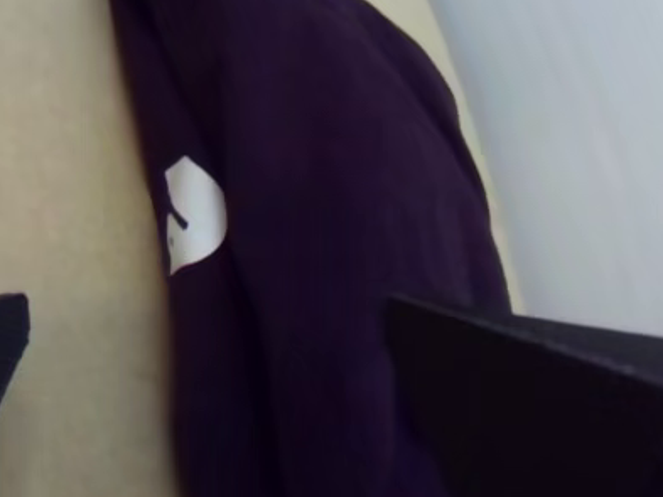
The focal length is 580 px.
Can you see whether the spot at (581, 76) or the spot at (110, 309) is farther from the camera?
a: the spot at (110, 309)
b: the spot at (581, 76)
b
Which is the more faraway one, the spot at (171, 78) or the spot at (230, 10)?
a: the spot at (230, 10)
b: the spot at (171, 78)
b
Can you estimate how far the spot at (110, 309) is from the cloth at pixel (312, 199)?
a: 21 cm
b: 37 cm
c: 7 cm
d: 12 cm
c
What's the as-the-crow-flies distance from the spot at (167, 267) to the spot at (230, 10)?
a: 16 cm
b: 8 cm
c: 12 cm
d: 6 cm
b
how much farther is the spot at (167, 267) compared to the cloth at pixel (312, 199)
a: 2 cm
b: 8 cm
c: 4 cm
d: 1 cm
c
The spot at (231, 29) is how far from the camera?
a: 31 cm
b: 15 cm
b
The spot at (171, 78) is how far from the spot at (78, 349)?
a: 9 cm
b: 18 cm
a
